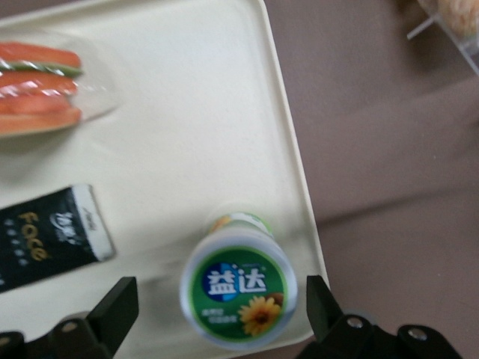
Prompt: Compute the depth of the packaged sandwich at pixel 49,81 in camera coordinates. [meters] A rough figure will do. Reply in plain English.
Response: 0.18m.

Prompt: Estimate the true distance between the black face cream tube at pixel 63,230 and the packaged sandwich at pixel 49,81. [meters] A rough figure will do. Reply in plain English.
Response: I get 0.10m.

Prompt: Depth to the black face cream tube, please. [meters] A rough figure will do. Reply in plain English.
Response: It's 0.19m away.

